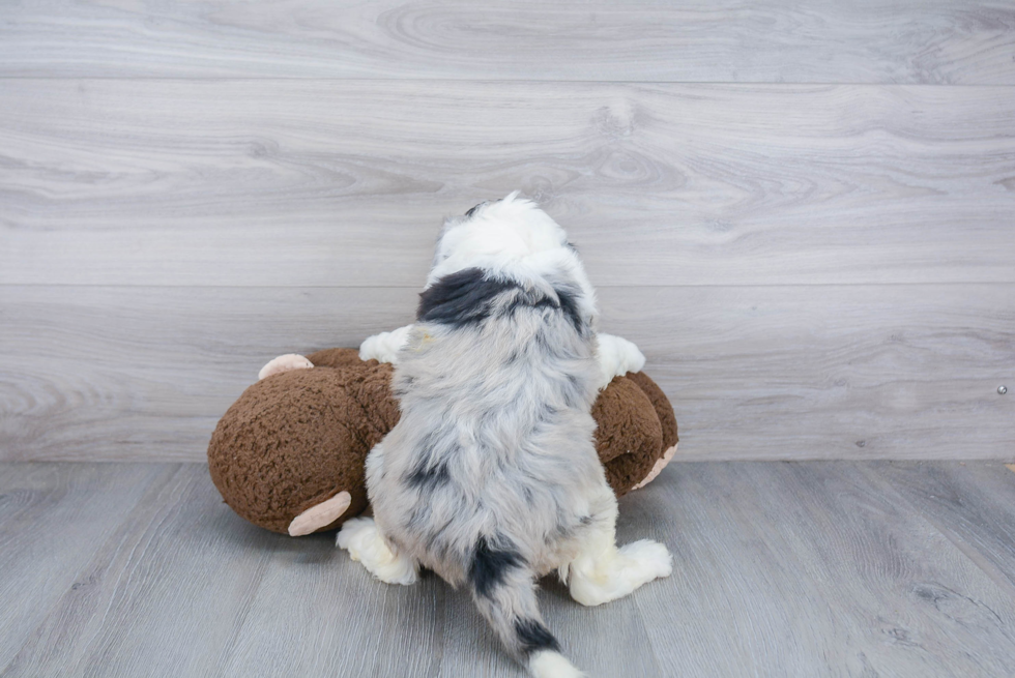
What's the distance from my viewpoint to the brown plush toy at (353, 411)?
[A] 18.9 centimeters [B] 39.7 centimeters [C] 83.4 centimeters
[C]
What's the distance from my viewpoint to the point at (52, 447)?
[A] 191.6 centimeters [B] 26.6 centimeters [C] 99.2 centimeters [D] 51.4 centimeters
[C]
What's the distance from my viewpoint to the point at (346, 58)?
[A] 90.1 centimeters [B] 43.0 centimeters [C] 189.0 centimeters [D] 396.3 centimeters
[A]
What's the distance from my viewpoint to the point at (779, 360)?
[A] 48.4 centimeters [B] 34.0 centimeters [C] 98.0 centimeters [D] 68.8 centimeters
[C]
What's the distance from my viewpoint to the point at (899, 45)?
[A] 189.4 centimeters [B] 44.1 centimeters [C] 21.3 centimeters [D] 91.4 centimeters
[D]
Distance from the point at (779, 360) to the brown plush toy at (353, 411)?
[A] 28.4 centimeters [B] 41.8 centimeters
[B]
